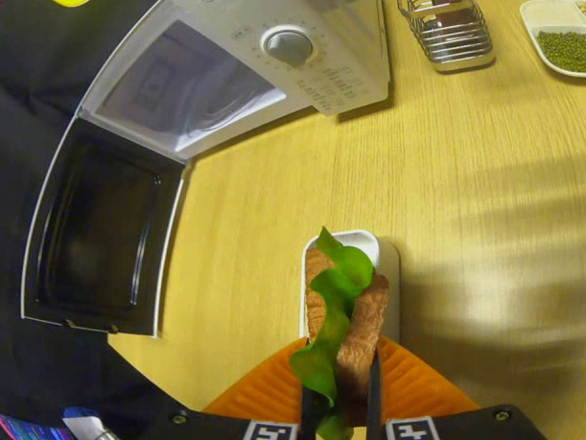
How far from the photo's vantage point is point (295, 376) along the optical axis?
105 mm

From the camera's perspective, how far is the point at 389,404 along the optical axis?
82 mm

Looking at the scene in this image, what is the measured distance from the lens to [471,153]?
0.754 feet

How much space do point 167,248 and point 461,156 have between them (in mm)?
480

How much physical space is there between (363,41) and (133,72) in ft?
0.849

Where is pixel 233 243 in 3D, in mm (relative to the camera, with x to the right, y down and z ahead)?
(-79, 35, 395)

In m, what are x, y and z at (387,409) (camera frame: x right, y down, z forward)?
(0.028, 0.072, 0.080)

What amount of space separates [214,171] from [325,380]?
1.419 feet

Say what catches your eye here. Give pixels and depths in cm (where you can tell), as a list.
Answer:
- small white dish (387,266): 22.3 cm
- wire basket (447,36)
- white microwave (289,2): 17.7 cm
- wooden table (538,194): 18.2 cm

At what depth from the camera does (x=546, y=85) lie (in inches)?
7.49

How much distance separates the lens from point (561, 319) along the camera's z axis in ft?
0.476

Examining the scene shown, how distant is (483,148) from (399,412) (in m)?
0.245

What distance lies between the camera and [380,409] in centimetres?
7.8

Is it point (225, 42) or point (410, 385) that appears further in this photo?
point (225, 42)

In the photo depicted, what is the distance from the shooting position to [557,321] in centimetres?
14.7

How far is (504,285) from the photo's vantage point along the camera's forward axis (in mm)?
184

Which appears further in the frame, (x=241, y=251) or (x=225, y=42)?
(x=241, y=251)

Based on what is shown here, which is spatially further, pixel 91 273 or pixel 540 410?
pixel 91 273
